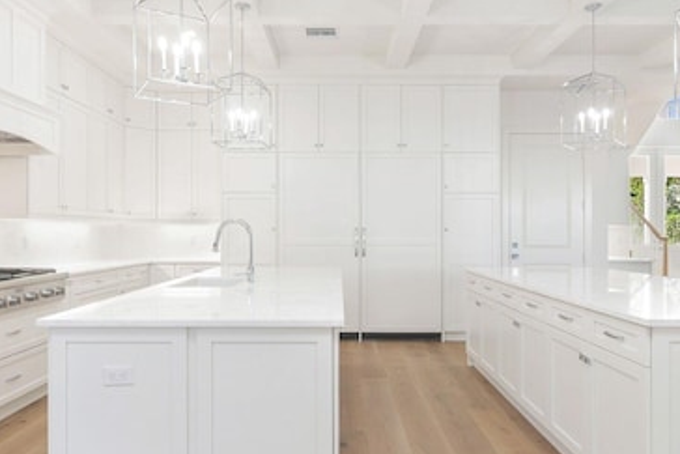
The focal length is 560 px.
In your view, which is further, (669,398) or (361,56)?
(361,56)

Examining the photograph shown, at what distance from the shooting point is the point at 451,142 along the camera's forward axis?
573 cm

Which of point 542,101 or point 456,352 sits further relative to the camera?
point 542,101

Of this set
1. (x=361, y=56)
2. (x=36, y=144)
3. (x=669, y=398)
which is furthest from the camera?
(x=361, y=56)

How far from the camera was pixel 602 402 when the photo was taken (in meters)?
2.24

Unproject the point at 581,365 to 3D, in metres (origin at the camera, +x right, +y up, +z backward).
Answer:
(1.07, -0.61, -2.43)

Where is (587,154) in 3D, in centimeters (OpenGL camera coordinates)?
(278, 81, -628)

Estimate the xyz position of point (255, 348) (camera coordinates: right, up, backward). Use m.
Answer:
(-0.30, -0.43, -1.94)

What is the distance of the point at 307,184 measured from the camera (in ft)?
18.7

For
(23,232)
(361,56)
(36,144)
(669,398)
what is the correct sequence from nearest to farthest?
(669,398) < (36,144) < (23,232) < (361,56)

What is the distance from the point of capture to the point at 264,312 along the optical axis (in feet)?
6.53

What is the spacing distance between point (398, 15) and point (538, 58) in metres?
1.82

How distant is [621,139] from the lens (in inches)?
158

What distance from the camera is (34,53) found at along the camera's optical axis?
155 inches

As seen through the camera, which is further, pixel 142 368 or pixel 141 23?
pixel 141 23

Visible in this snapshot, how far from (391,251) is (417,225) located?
380mm

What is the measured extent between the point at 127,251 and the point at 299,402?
195 inches

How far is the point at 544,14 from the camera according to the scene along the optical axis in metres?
4.32

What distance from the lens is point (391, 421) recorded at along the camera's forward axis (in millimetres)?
3270

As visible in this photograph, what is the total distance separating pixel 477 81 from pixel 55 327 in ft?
16.0

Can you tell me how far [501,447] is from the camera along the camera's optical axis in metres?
2.88

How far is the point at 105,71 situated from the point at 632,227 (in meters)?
7.53

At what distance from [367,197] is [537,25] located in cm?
219
